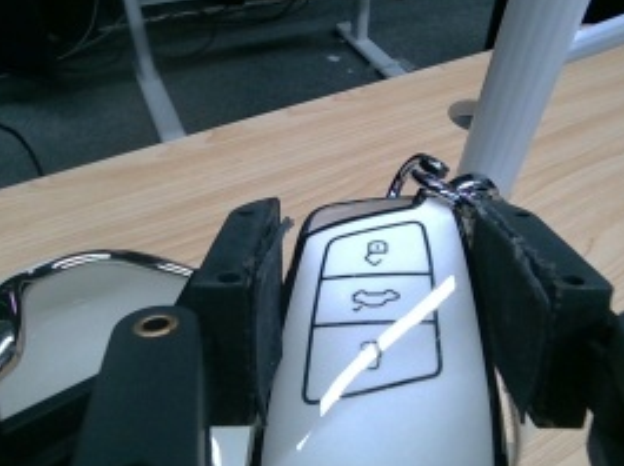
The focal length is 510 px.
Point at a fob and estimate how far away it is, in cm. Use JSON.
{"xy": [384, 417], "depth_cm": 7.9}
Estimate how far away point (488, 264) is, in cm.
9.6
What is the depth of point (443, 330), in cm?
8.9
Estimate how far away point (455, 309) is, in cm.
9.2
